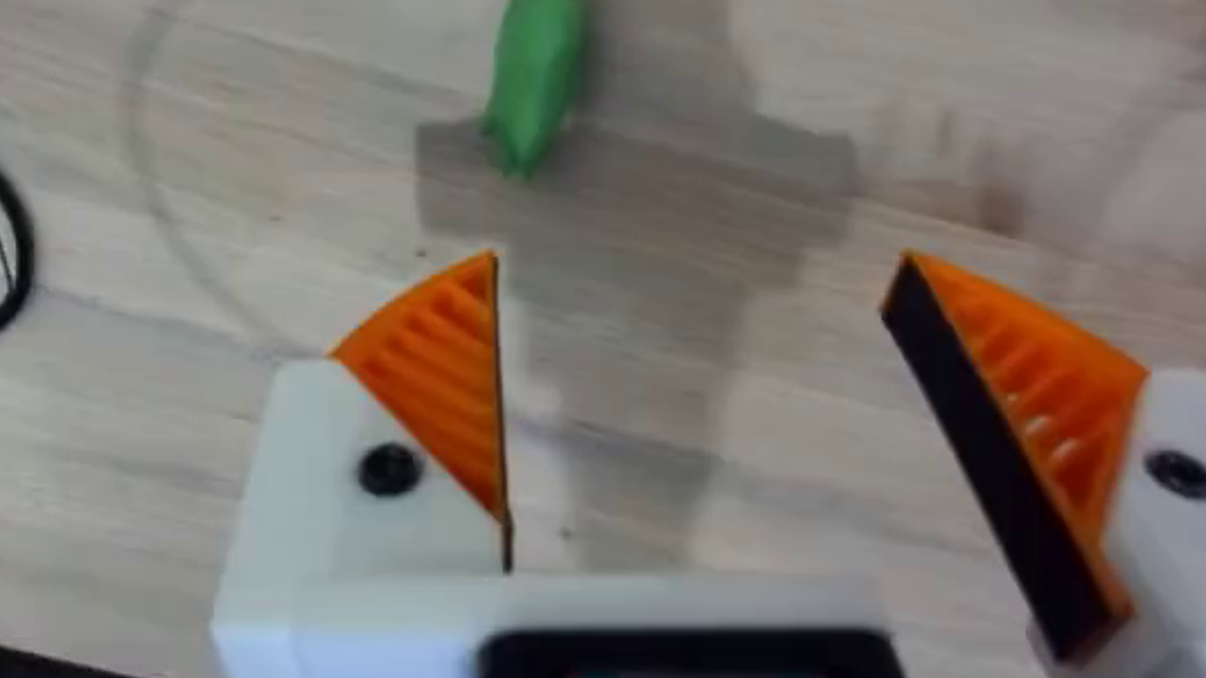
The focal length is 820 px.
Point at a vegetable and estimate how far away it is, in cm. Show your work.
Location: (537, 46)
Endpoints: (495, 51), (586, 66)
Span in the image = √((586 - 495)² + (66 - 51)²) = 92 px
Actual span ≈ 3.9 cm
Distance from the camera = focal length · actual span / span in the image = 820 · 3.9 / 92 = 34.8 cm
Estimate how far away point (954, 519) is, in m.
0.388
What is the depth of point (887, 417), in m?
0.380
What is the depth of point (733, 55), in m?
0.354
